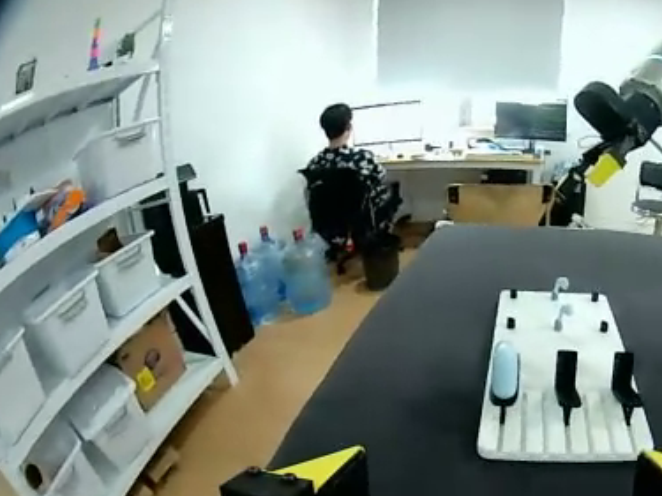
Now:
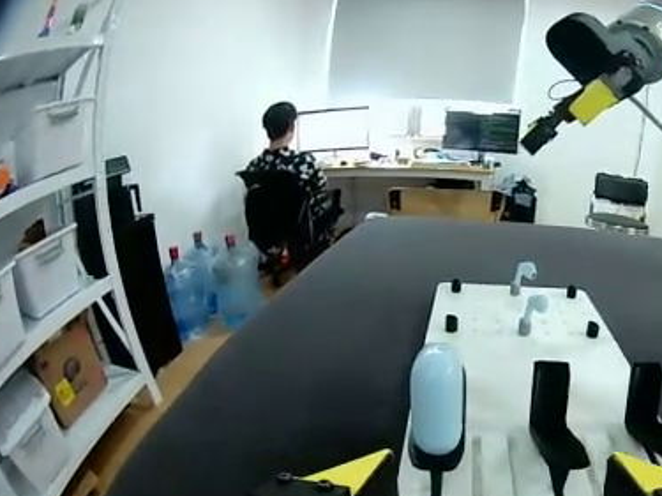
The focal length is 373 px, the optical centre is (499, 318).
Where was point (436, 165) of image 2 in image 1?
[489, 156]
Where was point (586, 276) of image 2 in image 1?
[613, 280]
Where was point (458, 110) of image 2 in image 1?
[507, 101]
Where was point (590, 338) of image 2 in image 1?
[601, 332]
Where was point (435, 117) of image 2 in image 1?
[485, 109]
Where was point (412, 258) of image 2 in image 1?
[478, 267]
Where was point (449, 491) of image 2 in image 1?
[508, 420]
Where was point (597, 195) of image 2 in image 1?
[642, 182]
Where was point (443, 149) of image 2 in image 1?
[495, 138]
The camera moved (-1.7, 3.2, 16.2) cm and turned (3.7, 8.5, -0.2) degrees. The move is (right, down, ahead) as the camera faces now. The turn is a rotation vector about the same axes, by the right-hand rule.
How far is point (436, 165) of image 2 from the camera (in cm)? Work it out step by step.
In image 1: (489, 156)
Lens distortion: too large to triangulate
Estimated depth ≈ 210.8 cm
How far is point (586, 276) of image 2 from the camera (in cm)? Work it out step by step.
In image 1: (613, 280)
Lens distortion: small
With the camera's turn undone = (613, 280) rotated by (-3.7, -8.5, 0.2) degrees = (554, 305)
Shift in x = 554 − 586 = -32 px
Pixels from centre = 554 − 499 = 55 px
Depth = (focal length × move right − pixels from centre × move ahead) / shift = (373 × (-1.7) − 55 × 16.2) / (-32) = (-634.1 − 891) / (-32) = -1525.1 / (-32) = 47.7 cm
